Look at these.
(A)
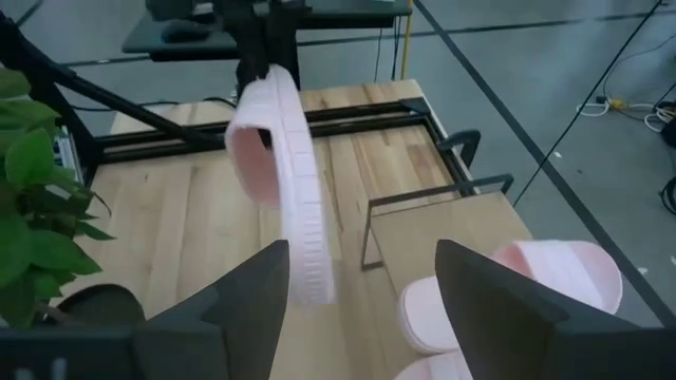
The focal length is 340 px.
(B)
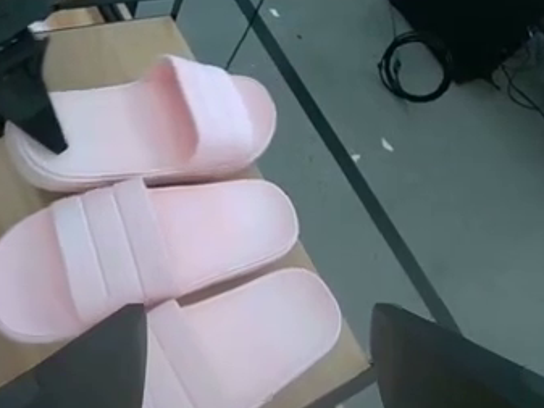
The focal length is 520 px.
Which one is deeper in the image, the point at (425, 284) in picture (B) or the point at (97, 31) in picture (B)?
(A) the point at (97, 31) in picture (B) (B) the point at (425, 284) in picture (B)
B
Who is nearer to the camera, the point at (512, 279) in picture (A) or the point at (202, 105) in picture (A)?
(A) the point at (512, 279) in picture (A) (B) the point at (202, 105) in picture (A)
A
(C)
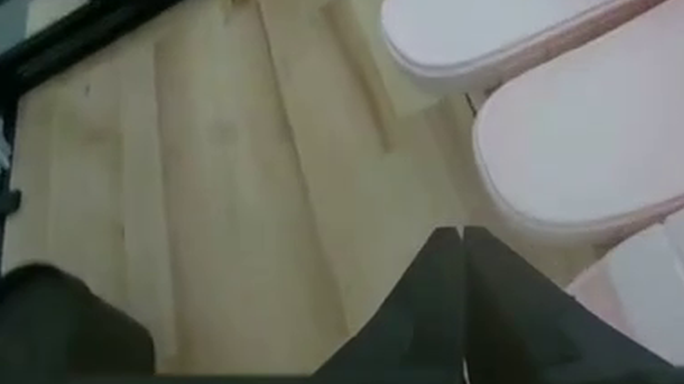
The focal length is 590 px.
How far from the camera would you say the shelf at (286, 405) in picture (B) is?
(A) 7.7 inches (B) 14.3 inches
B
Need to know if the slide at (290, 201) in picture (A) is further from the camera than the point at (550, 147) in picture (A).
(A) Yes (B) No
B
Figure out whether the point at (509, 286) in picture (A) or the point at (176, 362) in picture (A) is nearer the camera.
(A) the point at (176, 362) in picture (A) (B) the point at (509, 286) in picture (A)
A
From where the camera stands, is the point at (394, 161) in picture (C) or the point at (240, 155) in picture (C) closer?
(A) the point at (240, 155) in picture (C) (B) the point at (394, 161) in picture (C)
B
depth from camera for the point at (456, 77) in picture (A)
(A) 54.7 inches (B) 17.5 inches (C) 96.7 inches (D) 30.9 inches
C
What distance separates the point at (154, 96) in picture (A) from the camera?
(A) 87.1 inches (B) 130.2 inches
A
